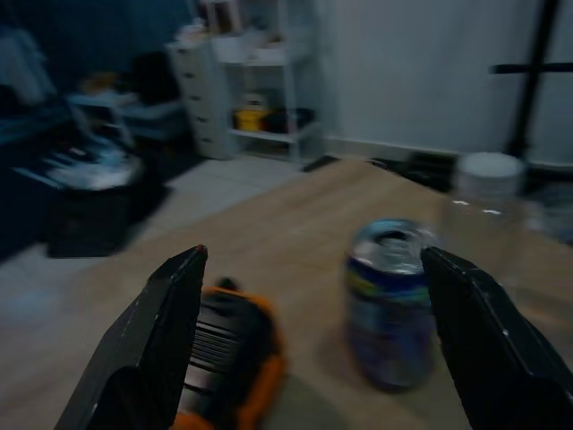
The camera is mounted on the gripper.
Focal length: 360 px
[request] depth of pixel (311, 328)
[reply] Roughly 27.8 cm from the viewpoint.
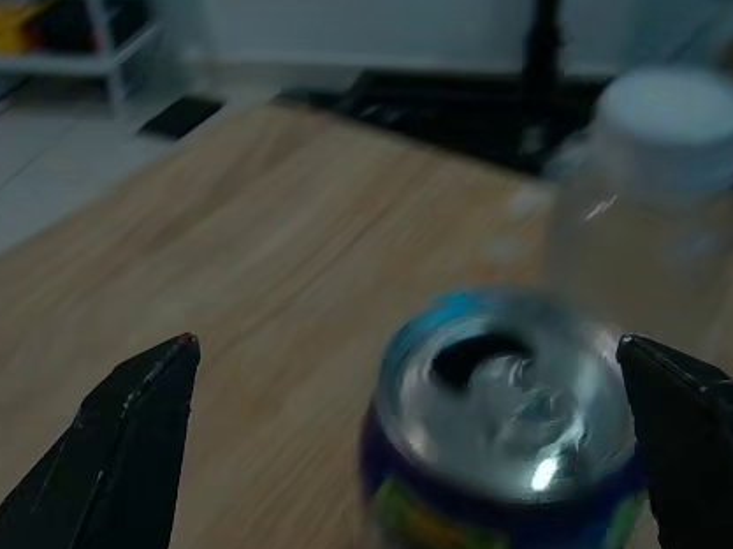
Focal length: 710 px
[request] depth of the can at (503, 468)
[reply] Roughly 12.4 cm from the viewpoint.
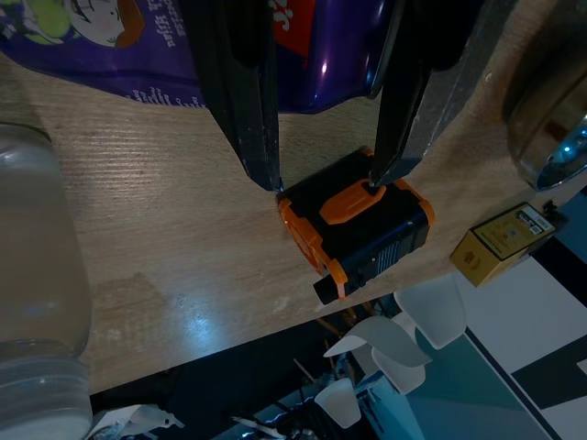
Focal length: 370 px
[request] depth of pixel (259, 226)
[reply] Roughly 29.4 cm from the viewpoint.
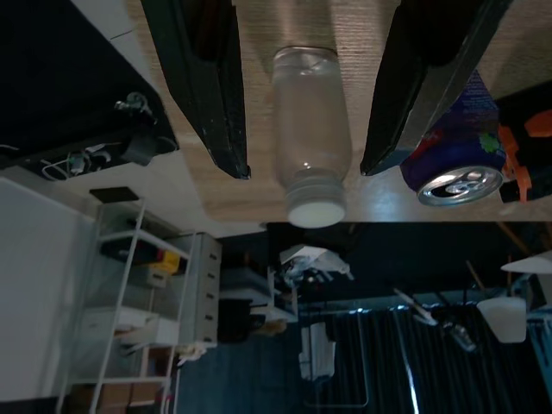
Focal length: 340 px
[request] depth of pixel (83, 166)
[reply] Roughly 130.7 cm from the viewpoint.
